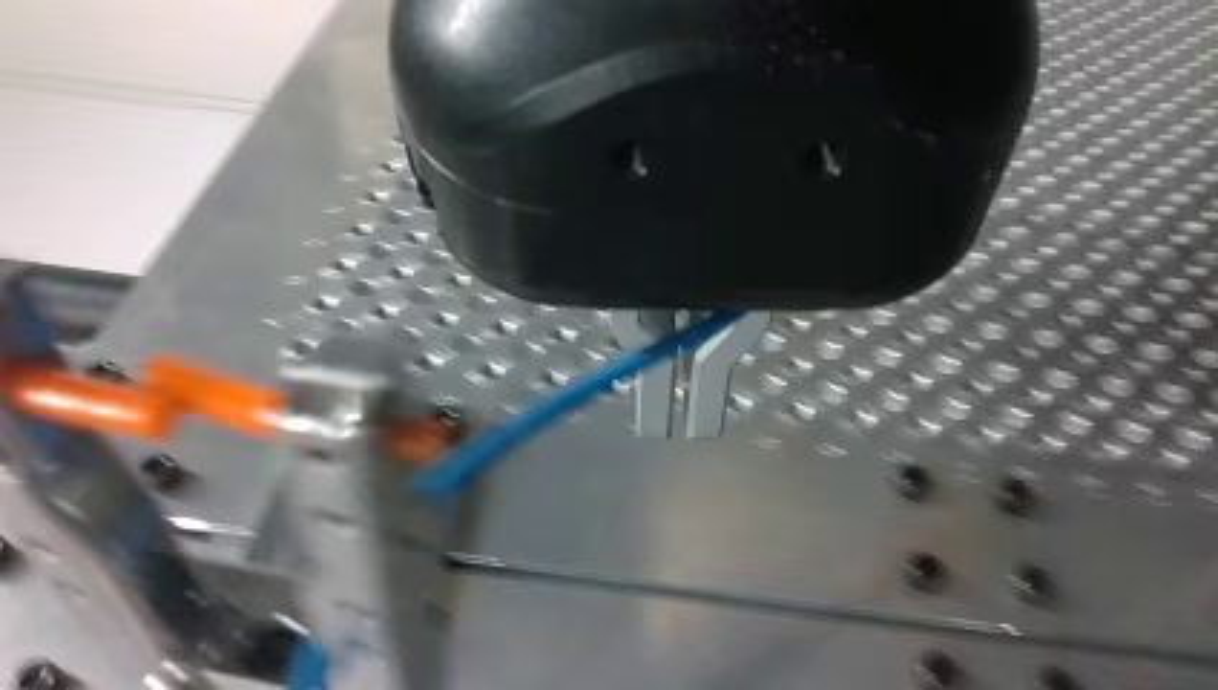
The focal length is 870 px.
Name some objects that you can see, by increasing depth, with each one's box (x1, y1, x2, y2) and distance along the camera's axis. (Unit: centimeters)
1. black bolt: [141, 454, 187, 492]; 23.9 cm
2. black bolt: [902, 552, 948, 592]; 24.1 cm
3. black bolt: [1008, 564, 1054, 604]; 24.5 cm
4. black bolt: [893, 463, 934, 500]; 26.0 cm
5. black bolt: [994, 474, 1037, 518]; 26.0 cm

